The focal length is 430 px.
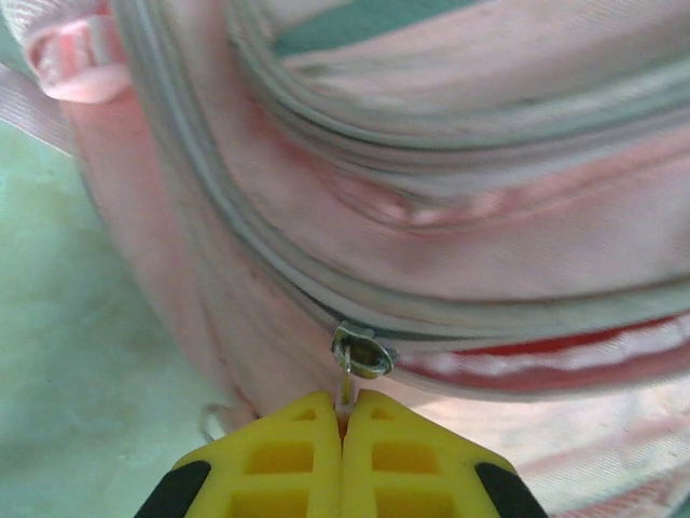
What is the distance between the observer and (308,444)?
0.233ft

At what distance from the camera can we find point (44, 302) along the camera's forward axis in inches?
7.27

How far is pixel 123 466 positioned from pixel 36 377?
2.08 inches

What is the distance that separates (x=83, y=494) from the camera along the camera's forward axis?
0.172 meters

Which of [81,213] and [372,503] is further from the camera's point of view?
[81,213]

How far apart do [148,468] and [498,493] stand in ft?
0.566

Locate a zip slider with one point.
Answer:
[361,353]

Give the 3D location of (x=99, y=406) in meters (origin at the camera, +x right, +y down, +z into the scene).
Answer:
(-0.103, 0.062, 0.182)

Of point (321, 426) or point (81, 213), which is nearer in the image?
point (321, 426)

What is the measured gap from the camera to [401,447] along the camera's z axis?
0.236 feet

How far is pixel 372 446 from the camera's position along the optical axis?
70mm

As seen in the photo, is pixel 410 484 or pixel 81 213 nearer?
pixel 410 484

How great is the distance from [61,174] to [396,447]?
0.671ft

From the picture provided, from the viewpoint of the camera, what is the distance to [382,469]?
72 millimetres

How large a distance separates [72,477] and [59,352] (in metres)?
0.052

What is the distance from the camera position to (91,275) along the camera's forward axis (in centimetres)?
19.3

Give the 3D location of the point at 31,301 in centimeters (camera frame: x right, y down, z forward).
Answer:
(-13.4, 1.7, 18.3)

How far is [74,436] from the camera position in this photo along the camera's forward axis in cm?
17.6
